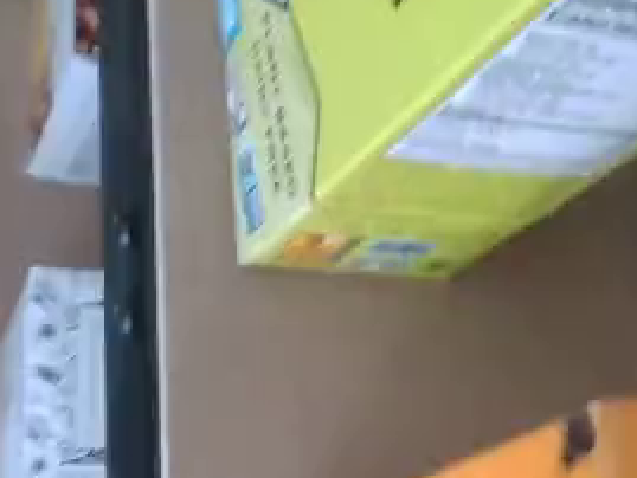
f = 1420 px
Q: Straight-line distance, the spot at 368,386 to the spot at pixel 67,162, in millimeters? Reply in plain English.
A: The distance is about 670 mm.
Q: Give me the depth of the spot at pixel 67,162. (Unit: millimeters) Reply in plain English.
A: The depth is 951 mm.
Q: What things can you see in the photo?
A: A yellow-green box on a brown surface, a dark strip along the edge, some pale packages with printing at the left, and something orange in the lower right corner.
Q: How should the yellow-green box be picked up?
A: Grip it gently by two opposite sides so the carton doesn't get crushed.
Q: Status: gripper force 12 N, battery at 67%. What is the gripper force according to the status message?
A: The gripper force is 12 N.
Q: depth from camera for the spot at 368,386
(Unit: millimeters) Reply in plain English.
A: 309 mm or so.
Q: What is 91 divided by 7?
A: 13
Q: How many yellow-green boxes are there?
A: One
